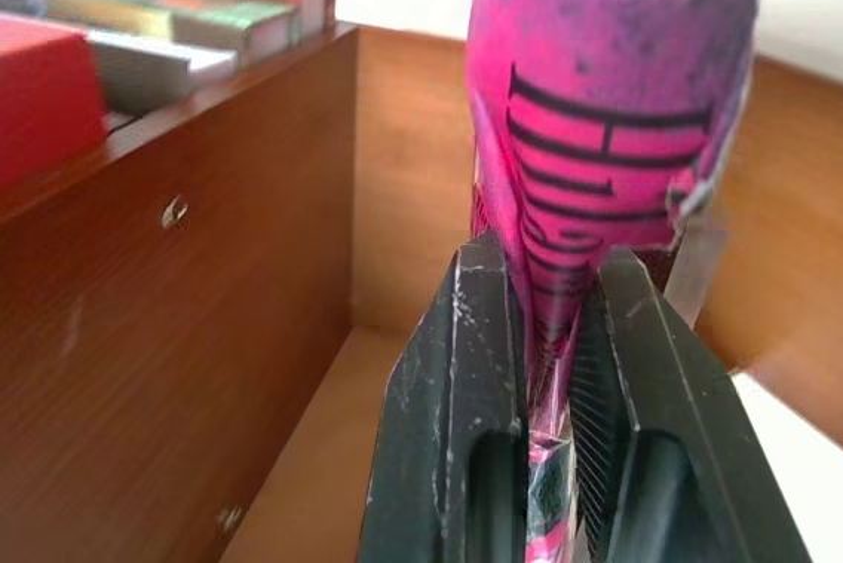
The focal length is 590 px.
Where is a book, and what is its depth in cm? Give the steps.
Location: (37, 49)
Endpoints: (52, 25), (52, 167)
Span in the image = 167 − 25 = 142 px
Physical span ≈ 3.1 cm
Distance = focal length × physical span ÷ span in the image = 590 × 3.1 ÷ 142 = 12.9 cm
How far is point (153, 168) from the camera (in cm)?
15.6
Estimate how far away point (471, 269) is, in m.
0.074
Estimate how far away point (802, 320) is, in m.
0.282
